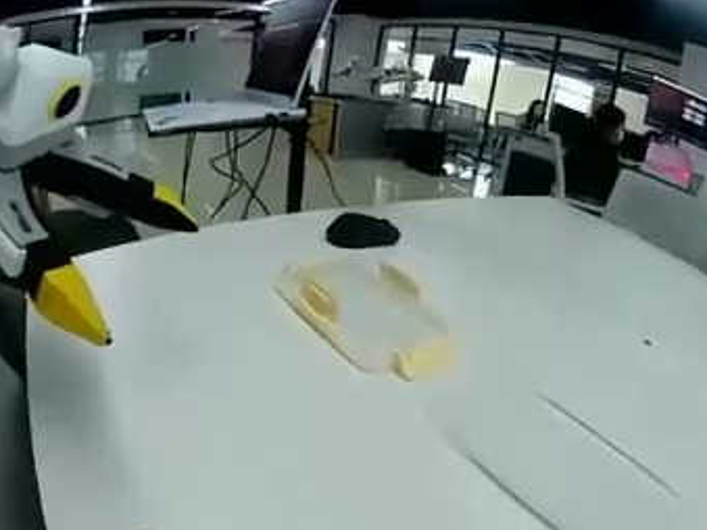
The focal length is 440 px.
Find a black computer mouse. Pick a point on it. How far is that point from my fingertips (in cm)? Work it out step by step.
Where the fingertips would meet: pixel (403, 509), depth ≈ 12.8 cm
Black computer mouse: pixel (353, 230), depth ≈ 56.8 cm
Forward = object depth − fingertip depth = 56.8 − 12.8 = 44.0 cm
Right of the fingertips ≈ -2.9 cm
Down from the fingertips ≈ -18.7 cm
Straight-line distance = √(forward² + right² + down²) = √(44.0² + (-2.9)² + (-18.7)²) = 47.9 cm
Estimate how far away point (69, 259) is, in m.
0.200
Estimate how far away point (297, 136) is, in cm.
87.1
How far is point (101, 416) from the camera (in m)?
0.268
